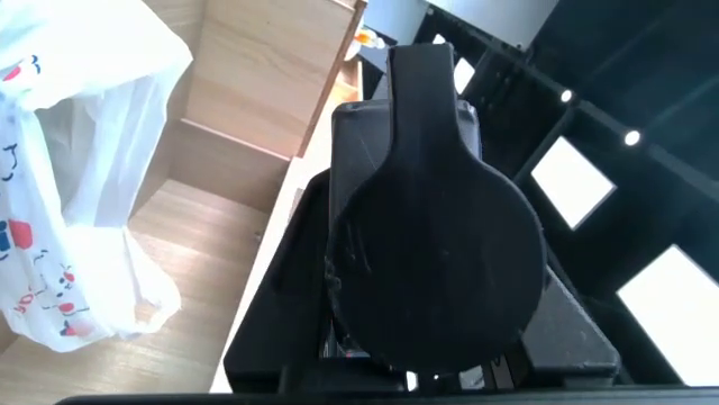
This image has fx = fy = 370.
distance from camera to the surface at 9,389 = 350 millimetres.
the surface at 211,98 z-depth = 708 millimetres.
est. distance the surface at 264,254 to the surface at 271,27 = 417 millimetres.
the surface at 276,79 ↔ the surface at 211,98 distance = 137 millimetres.
the surface at 308,99 camera depth = 705 millimetres.
measured distance the surface at 9,389 to the surface at 317,84 = 589 millimetres.
the surface at 271,27 distance from viewpoint = 655 millimetres.
camera-nearest of the surface at 264,254 and the surface at 317,84 = The surface at 264,254.
